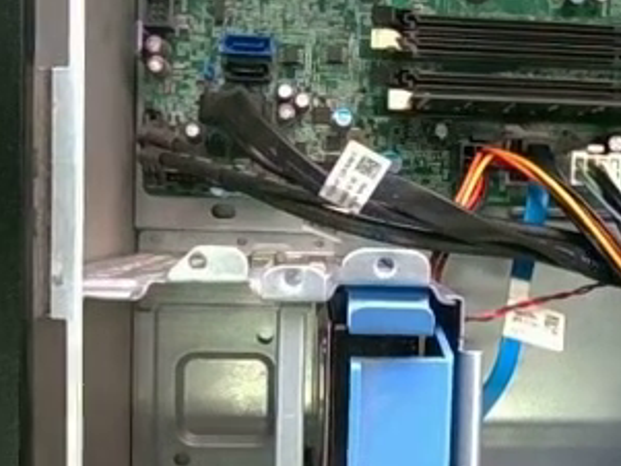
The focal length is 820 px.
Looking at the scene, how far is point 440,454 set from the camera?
161 millimetres

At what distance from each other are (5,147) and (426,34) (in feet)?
0.592

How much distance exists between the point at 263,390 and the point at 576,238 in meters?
0.133

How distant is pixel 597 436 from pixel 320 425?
0.644 ft

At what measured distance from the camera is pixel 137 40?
0.289 metres

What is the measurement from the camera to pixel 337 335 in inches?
6.41

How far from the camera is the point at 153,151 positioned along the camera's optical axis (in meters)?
0.267

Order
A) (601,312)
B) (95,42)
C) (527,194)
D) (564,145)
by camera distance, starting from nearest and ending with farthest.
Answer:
1. (95,42)
2. (527,194)
3. (564,145)
4. (601,312)

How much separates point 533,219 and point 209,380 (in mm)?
137

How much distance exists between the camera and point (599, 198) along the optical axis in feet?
0.859

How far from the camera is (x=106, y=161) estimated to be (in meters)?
0.265

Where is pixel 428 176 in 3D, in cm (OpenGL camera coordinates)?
(4.3, 2.1, -29.7)

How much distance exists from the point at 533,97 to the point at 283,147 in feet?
0.292

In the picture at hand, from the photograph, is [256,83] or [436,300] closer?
[436,300]

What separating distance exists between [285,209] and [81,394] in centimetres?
10.5

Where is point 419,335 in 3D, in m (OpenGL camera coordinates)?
(0.023, -0.021, -0.169)

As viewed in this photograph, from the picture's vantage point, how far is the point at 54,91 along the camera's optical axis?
0.488 ft

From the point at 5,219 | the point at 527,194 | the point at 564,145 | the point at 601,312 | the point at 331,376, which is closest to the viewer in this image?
the point at 5,219

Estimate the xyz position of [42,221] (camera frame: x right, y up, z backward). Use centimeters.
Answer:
(-4.7, 0.2, -14.8)

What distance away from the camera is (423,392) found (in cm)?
16.0

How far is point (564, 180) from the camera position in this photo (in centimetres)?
25.5

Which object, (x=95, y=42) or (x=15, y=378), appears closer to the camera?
(x=15, y=378)
